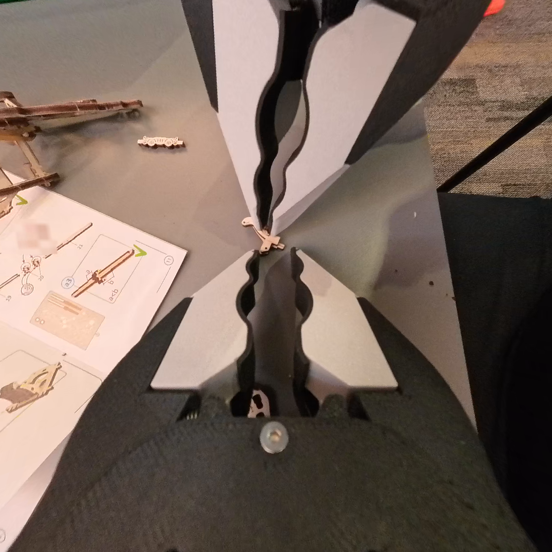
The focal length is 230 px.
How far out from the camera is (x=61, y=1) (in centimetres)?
19.4

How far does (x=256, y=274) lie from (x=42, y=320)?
5.45 inches

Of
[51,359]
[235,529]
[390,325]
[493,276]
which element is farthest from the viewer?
[493,276]

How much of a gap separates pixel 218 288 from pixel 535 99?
161.8cm

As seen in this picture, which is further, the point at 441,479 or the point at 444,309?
the point at 444,309

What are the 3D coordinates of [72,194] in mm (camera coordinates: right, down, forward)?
(-143, -57, 162)

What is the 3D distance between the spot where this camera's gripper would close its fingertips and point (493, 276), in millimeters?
149

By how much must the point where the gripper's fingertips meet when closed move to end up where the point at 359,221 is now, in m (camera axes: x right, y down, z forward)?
(0.057, -0.022, 0.007)

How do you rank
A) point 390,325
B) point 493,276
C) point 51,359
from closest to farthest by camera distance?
point 390,325 → point 51,359 → point 493,276

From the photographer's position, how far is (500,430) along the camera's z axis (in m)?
0.134

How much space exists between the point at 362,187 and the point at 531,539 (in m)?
0.217

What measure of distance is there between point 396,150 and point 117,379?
207 millimetres

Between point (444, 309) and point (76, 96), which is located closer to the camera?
point (444, 309)

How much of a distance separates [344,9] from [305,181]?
0.052 metres

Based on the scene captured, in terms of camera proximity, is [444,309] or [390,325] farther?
[444,309]

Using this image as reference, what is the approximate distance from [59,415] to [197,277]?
0.324 ft

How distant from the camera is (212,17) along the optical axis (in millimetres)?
77

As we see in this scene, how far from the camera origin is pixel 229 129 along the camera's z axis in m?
0.101

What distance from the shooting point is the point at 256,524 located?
38 mm

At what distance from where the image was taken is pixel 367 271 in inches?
6.01

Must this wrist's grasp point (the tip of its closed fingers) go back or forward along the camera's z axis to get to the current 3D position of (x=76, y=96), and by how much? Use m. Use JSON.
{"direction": "forward", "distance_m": 0.026}

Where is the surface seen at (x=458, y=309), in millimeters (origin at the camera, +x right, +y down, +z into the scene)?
(121, 22, 153)

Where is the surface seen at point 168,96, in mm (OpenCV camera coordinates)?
(-82, -138, 178)

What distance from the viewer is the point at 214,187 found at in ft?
0.537

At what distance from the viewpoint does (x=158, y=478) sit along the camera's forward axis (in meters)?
0.043

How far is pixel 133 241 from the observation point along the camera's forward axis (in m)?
0.156

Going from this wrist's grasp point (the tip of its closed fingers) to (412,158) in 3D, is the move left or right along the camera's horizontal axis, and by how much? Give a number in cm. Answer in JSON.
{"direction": "right", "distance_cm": 9.8}
